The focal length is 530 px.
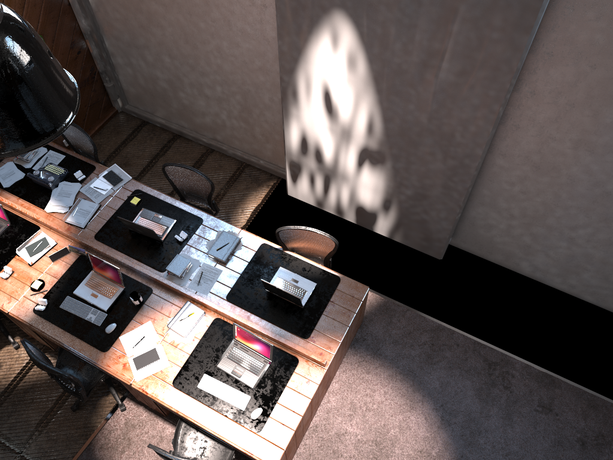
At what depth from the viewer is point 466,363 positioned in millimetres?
5193

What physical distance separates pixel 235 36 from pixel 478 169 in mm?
2599

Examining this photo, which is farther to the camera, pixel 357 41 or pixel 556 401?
pixel 556 401

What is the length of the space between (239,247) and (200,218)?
0.52m

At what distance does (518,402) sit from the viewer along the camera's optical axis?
16.4 ft

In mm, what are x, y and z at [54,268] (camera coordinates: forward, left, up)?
(4968, 2361, -361)

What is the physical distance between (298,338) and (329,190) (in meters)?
1.80

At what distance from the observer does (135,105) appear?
22.9 ft

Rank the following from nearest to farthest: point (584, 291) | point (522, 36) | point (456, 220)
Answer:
point (522, 36) < point (456, 220) < point (584, 291)

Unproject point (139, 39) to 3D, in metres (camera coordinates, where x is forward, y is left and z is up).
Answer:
(5.86, 1.84, 2.11)

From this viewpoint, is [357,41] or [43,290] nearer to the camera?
[357,41]

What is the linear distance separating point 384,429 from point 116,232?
3.15 m

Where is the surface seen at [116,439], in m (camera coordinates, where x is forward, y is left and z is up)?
(4.83, 1.73, -1.90)

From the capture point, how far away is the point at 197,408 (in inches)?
168

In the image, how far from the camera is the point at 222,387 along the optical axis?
4323 millimetres

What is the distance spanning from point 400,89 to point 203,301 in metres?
2.44

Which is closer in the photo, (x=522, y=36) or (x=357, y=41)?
(x=522, y=36)

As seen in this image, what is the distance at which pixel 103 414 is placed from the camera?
496cm

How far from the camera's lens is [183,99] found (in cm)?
634

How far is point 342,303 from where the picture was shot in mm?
4753

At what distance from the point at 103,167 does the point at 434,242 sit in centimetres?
358

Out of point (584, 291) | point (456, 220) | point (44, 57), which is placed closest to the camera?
point (44, 57)

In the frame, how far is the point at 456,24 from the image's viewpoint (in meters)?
3.54
